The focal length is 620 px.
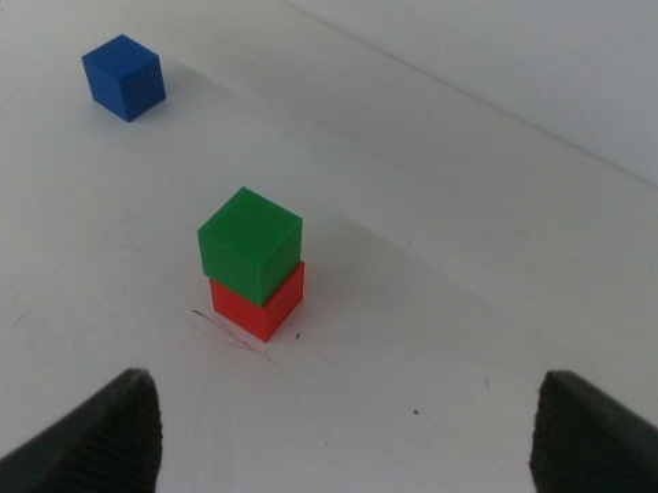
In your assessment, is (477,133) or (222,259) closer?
(222,259)

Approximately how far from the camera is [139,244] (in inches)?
20.54

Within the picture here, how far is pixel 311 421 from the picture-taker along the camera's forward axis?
17.56 inches

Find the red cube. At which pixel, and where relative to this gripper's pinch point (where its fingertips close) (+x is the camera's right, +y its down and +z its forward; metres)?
(262, 303), offset (-0.051, 0.009, 0.318)

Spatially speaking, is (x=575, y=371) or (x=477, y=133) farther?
(x=477, y=133)

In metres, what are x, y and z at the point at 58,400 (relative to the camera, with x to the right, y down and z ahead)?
(-0.193, 0.110, 0.441)

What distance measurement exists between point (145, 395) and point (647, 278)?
533 millimetres

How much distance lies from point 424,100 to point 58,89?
0.371 meters

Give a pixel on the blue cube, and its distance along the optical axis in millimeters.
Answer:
(125, 77), 556 millimeters

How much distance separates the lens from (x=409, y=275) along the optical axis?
52.5 cm

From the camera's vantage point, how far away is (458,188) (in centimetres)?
58.1

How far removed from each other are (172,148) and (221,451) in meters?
0.290

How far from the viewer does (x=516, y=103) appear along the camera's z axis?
64.4cm

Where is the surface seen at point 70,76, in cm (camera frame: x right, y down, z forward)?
(-26.4, -17.4, 63.2)

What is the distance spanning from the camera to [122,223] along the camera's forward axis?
1.746ft

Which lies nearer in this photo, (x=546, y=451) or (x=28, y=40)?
(x=546, y=451)

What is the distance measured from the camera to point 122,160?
1.872ft

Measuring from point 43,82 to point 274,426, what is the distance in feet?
1.399

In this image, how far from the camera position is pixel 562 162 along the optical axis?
612mm
